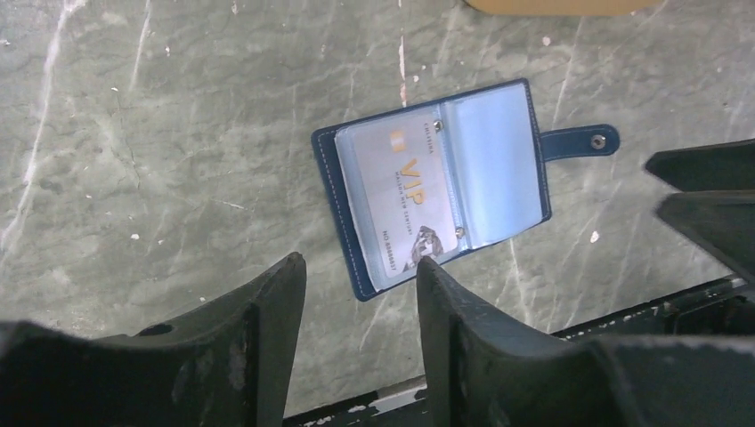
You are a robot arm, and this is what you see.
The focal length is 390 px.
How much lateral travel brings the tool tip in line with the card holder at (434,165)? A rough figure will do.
Roughly 4 centimeters right.

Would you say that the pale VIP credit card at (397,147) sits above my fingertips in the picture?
Yes.

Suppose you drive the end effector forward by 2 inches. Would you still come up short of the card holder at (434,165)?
yes

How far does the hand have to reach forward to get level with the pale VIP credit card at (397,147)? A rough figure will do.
9 centimeters.

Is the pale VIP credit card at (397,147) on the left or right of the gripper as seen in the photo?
From what I can see, right.

